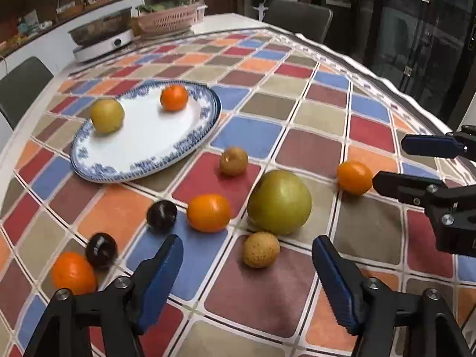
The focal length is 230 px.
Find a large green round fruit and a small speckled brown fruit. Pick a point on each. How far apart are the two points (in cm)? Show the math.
Large green round fruit: pixel (279, 201), depth ≈ 15.0 cm
Small speckled brown fruit: pixel (261, 249), depth ≈ 14.8 cm
Difference across the image ≈ 3.5 cm
Depth difference = 15.0 - 14.8 = 0.2 cm
Straight-line distance = √(difference across the image² + depth difference²) = √(3.5² + 0.2²) = 3.5 cm
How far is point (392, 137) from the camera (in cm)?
26.6
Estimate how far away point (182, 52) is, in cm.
49.1
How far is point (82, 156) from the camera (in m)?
0.229
